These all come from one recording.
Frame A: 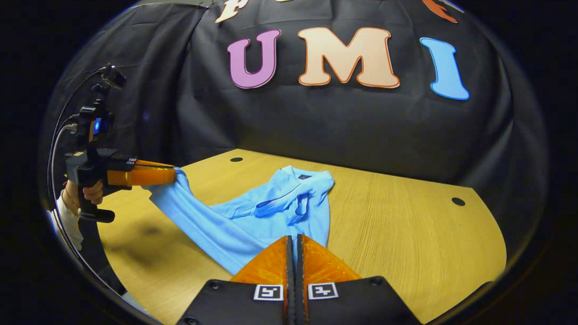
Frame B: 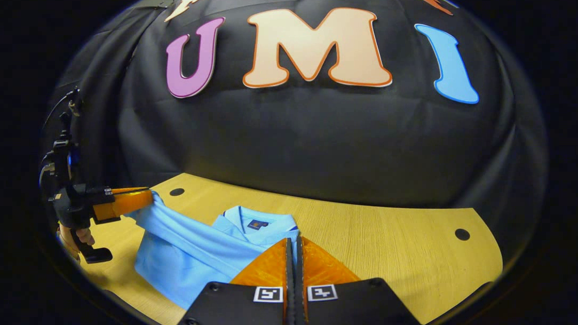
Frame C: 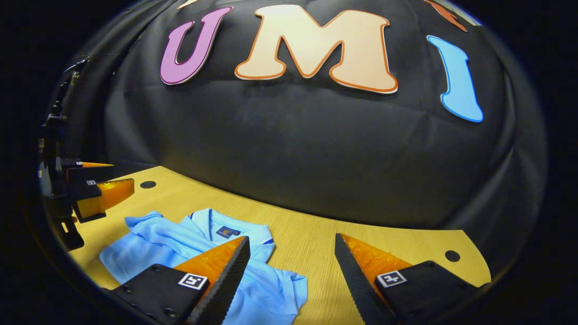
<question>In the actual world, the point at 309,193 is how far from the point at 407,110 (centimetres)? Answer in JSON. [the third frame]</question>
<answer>{"result_cm": 30.9}</answer>
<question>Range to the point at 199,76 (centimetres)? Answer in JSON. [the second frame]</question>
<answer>{"result_cm": 39.0}</answer>
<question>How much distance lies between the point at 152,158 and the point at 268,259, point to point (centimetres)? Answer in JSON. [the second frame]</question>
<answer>{"result_cm": 74.0}</answer>
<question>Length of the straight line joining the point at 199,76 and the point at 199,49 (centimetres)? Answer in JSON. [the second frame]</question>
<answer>{"result_cm": 11.6}</answer>
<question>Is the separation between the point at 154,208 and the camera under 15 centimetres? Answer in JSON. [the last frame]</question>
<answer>{"result": false}</answer>
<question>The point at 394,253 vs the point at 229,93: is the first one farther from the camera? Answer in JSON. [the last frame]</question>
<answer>{"result": false}</answer>
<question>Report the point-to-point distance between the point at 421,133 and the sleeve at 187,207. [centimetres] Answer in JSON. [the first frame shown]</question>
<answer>{"result_cm": 67.6}</answer>
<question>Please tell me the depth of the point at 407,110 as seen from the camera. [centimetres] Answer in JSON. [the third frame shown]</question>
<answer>{"result_cm": 28.8}</answer>
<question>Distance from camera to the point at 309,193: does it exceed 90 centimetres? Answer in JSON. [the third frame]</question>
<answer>{"result": false}</answer>
